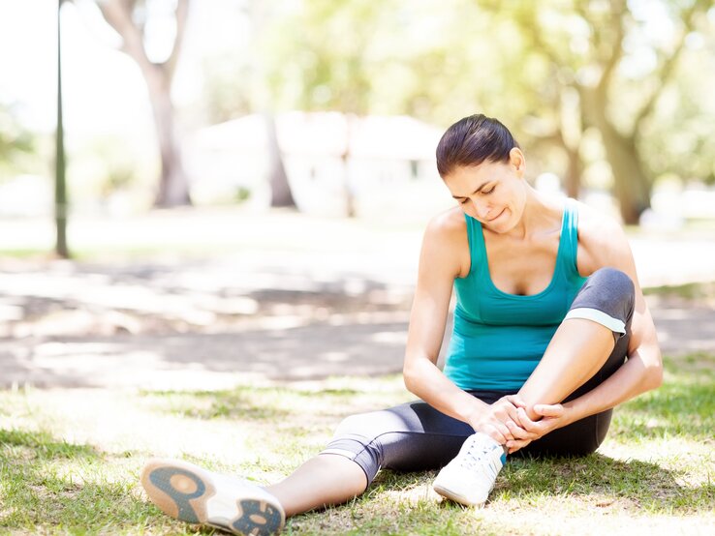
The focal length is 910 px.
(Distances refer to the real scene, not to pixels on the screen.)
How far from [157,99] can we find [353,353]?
26434 millimetres

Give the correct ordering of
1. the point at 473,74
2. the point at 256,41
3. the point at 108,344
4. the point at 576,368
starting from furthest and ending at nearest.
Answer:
the point at 256,41
the point at 473,74
the point at 108,344
the point at 576,368

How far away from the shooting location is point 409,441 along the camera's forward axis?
305cm

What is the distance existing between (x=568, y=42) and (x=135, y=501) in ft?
66.3

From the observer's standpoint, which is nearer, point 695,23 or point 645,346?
point 645,346

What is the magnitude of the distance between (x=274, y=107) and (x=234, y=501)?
30.0 m

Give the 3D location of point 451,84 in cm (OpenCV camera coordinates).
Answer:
(317, -615, 3044)

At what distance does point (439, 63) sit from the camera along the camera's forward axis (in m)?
29.5

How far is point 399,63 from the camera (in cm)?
3002

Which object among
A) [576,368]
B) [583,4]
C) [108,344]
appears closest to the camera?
[576,368]

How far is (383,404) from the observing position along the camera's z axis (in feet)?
15.7

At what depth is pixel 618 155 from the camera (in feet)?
86.1

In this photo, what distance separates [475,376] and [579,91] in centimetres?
2241

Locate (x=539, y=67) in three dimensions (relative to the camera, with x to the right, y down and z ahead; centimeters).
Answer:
(494, -546, 2469)

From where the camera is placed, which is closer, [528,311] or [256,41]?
[528,311]

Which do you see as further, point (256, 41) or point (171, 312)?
point (256, 41)

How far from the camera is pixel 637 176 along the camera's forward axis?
26.4m

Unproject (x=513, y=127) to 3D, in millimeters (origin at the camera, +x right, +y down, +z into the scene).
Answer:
(5761, -5190, 33438)

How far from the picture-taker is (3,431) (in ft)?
12.6

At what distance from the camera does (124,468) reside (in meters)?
3.34

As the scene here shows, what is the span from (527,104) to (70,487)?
1049 inches

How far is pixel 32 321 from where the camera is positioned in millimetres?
8234

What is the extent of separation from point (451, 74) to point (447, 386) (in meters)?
27.4
